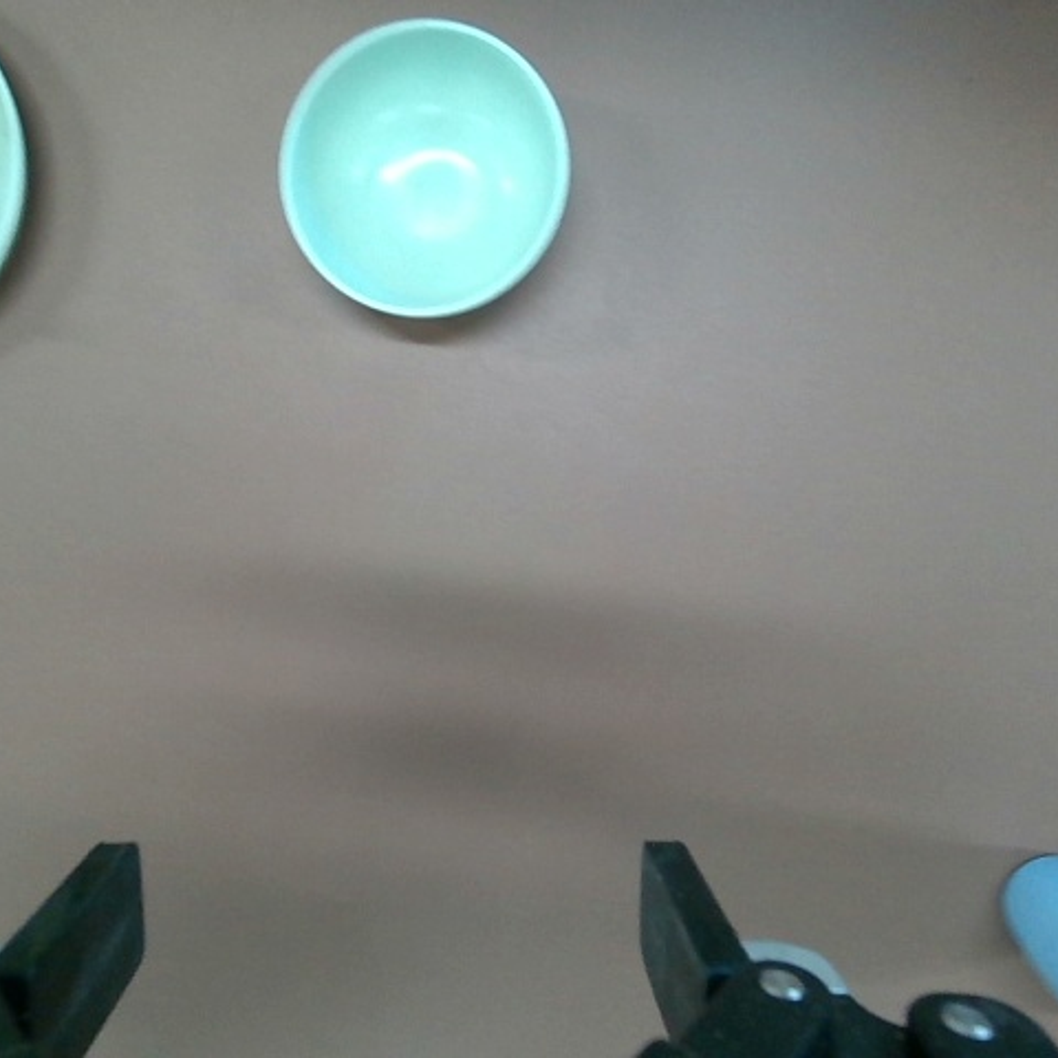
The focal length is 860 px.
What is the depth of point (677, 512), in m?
0.46
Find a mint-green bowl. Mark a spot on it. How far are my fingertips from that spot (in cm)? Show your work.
Where the fingertips would meet: pixel (394, 861), depth ≈ 16.4 cm
Mint-green bowl: pixel (424, 155), depth ≈ 43.5 cm
Forward = object depth − fingertip depth = 43.5 − 16.4 = 27.1 cm
Right of the fingertips ≈ -0.2 cm
Down from the fingertips ≈ -25.8 cm
Distance = √(forward² + right² + down²) = √(27.1² + (-0.2)² + (-25.8)²) = 37.4 cm
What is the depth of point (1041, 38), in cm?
41.9
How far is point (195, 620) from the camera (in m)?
0.49
